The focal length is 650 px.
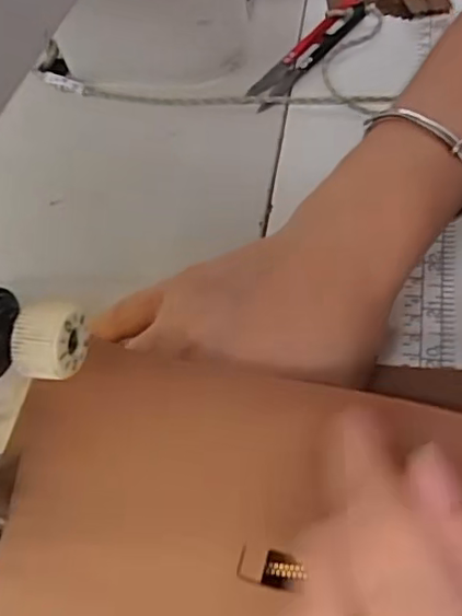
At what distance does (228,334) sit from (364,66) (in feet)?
0.72

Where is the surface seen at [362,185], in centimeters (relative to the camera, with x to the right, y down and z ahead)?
(5.4, -5.1, 26.2)

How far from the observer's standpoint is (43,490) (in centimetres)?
26.1

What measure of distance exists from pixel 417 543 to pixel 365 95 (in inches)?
10.53

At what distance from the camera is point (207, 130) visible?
1.242 feet

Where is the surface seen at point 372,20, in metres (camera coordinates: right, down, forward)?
(0.089, -0.183, 0.393)

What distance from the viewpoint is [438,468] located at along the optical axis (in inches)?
7.50

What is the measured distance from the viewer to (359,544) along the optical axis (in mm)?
174

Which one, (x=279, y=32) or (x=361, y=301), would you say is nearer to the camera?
(x=361, y=301)

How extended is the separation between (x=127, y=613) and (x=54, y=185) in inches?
8.79

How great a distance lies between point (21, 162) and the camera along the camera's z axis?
14.98 inches

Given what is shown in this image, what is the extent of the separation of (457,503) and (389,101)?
25.0cm

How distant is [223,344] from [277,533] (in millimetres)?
70

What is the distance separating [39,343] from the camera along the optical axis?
172 millimetres

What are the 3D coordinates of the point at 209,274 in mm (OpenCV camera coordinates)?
(-8, -15, 275)

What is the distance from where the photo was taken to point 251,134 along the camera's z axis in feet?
1.23

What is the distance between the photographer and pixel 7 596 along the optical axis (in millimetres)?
262

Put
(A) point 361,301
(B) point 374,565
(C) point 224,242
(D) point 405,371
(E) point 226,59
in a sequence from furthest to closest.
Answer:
(E) point 226,59
(C) point 224,242
(D) point 405,371
(A) point 361,301
(B) point 374,565

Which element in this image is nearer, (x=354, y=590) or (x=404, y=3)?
(x=354, y=590)

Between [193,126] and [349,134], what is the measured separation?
92 millimetres

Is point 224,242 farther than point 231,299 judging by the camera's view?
Yes

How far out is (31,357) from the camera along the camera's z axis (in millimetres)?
173

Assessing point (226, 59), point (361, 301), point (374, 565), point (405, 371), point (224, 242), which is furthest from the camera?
point (226, 59)
